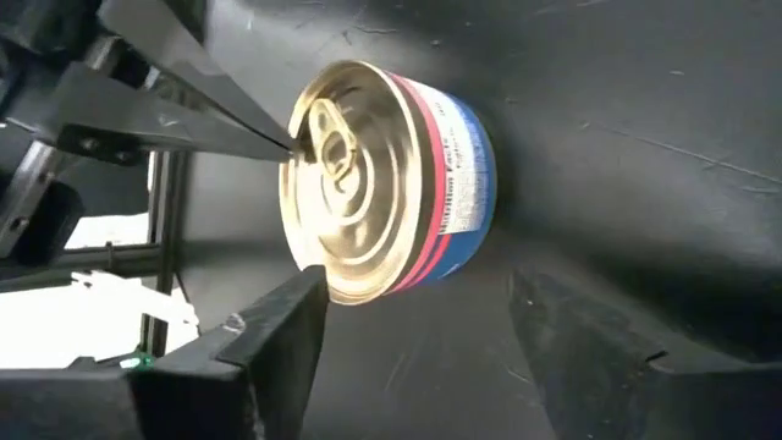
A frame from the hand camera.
Input: Along the approach axis only, how far from the fingertips to the tin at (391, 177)?
Output: roughly 25 millimetres
Input: How should I move — left/right, up/down — so the gripper aims at the tin?
Output: left by 10 millimetres; up by 24 millimetres
